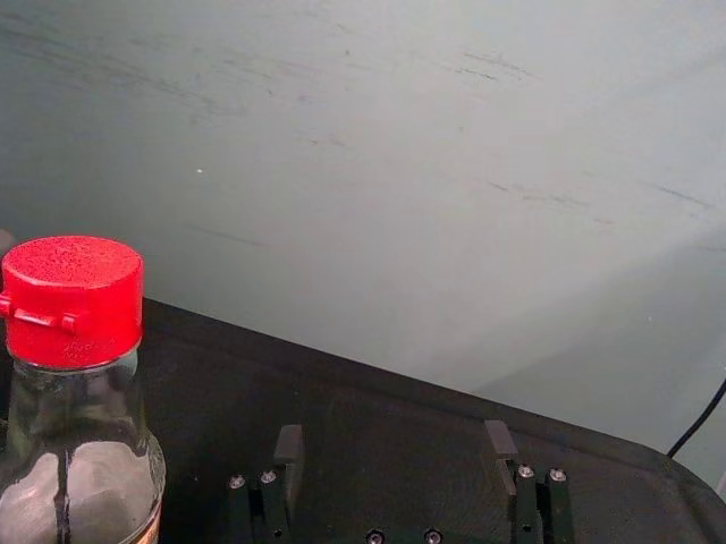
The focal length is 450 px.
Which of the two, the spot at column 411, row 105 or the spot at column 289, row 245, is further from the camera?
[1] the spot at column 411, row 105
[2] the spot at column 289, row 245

2

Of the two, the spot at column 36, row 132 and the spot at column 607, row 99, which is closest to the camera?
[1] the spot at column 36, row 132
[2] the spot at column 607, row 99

2

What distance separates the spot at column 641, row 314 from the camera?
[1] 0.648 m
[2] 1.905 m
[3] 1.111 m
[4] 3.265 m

1

